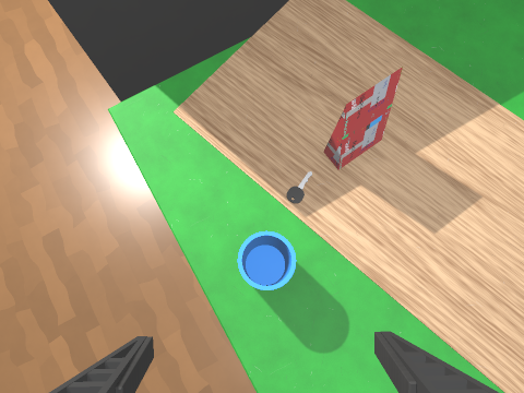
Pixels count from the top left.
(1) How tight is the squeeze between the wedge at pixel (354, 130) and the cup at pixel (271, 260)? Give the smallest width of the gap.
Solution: 13.0 centimetres
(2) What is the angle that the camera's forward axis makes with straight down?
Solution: 15 degrees
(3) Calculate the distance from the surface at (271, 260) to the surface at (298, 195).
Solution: 9.1 centimetres
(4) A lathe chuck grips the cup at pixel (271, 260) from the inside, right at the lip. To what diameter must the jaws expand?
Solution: 5.3 centimetres
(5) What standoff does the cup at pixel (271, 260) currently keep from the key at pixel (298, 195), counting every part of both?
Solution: 5.8 centimetres
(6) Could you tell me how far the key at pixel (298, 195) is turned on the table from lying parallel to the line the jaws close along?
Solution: 53 degrees
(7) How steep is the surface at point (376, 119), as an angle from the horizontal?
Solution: 76 degrees
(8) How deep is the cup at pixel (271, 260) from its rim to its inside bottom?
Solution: 6.9 centimetres
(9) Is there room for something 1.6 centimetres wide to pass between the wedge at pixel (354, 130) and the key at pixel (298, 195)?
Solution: yes
